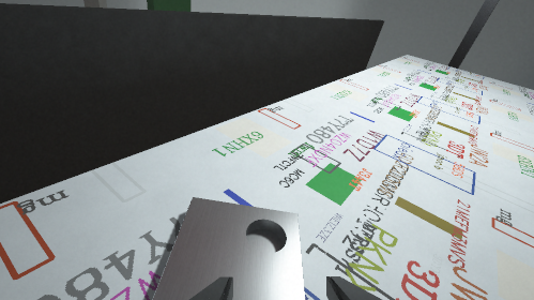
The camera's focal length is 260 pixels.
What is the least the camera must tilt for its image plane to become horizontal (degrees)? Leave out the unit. 58
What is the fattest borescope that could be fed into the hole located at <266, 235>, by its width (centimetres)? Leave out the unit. 4
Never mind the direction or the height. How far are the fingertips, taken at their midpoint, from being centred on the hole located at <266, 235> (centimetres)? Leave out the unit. 5
